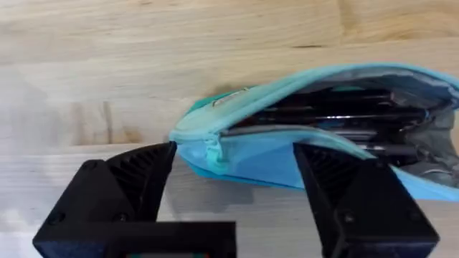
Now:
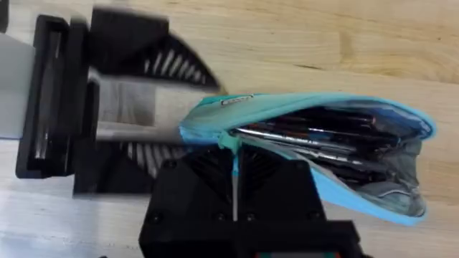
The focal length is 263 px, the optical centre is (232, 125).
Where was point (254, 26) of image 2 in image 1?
[238, 12]
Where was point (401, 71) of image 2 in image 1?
[418, 31]
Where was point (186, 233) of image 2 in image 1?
on the gripper
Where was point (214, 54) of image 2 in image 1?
[200, 51]
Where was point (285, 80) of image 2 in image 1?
[284, 66]
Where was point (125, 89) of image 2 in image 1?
[112, 107]
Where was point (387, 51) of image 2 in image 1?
[397, 11]
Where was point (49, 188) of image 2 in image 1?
hidden
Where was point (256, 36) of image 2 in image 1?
[242, 22]
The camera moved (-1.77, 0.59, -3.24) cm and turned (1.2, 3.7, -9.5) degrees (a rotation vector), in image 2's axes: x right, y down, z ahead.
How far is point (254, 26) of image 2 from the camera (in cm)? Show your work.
Same point in image 1: (238, 12)
Lens distortion: small
Corrected for the turn = (238, 12) rotated by (-1.2, -3.7, 9.5) degrees = (239, 20)
Shift in x = 239 - 254 = -15 px
Pixels from centre = 239 - 232 = 7 px
Depth = (focal length · move right - pixels from centre · move ahead) / shift = (263 · (-1.77) - 7 · (-3.24)) / (-15) = (-465.51 - (-22.68)) / (-15) = -442.83 / (-15) = 29.5 cm
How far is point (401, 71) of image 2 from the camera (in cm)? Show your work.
Same point in image 1: (418, 31)
Lens distortion: small
Corrected for the turn = (418, 31) rotated by (-1.2, -3.7, 9.5) degrees = (404, 70)
Shift in x = 404 - 401 = 3 px, too small to triangulate
Depth ≈ 30.4 cm
